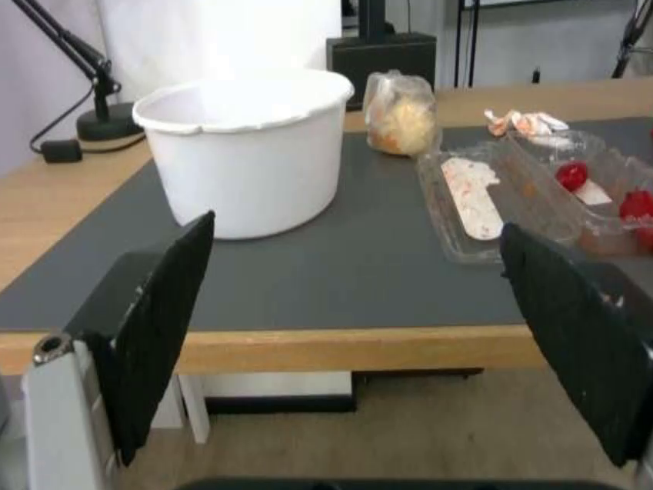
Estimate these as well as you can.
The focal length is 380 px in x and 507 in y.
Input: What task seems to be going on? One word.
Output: Tidying
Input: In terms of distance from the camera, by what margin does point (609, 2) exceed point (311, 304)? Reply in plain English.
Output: 90.2 inches.
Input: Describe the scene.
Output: A gripper with two dark fingers faces a wooden table with a dark grey mat on it. A large white tub sits on the left, with clear plastic containers, red items and a crumpled bag to the right. A black lamp base and other dark equipment are in the background.
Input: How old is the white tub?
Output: Can't tell from the photo.
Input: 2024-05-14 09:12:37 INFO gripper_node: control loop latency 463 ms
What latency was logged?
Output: 463 ms
